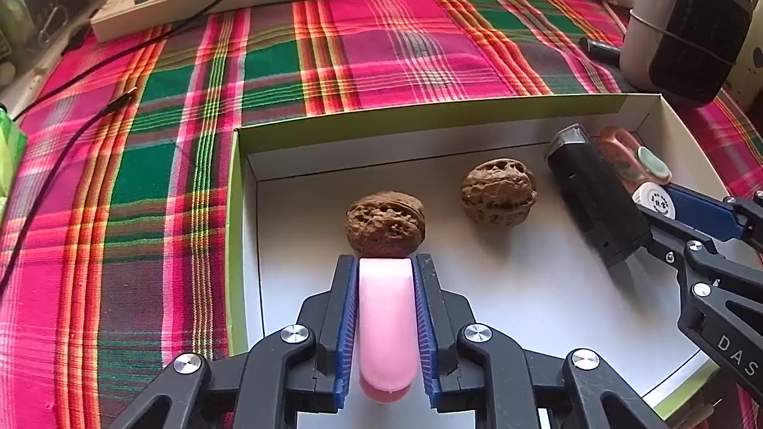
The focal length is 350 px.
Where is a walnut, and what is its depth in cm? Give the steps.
Pixel: (386, 223)
Opposite edges: (344, 224), (425, 224)
Size in the image = 425 - 344 = 81 px
True size ~ 2.9 cm
Depth = focal length * true size / size in the image = 350 * 2.9 / 81 = 12.5 cm
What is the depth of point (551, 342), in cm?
11.9
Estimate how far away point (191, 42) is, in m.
0.234
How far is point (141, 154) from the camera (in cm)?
16.4
